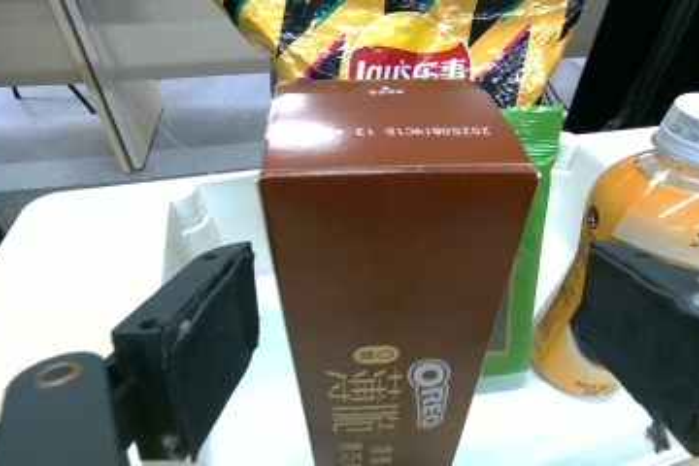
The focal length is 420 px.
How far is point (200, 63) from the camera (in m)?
1.37
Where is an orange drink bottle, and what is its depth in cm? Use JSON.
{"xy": [670, 212], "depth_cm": 16.6}
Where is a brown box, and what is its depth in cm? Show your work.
Pixel: (393, 292)
Opposite edges: (276, 272), (509, 272)
Size in the image = 509 - 276 = 233 px
True size ≈ 5.2 cm
Depth = focal length · true size / size in the image = 420 · 5.2 / 233 = 9.4 cm
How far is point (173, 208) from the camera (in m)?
0.24
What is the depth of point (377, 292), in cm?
9.7
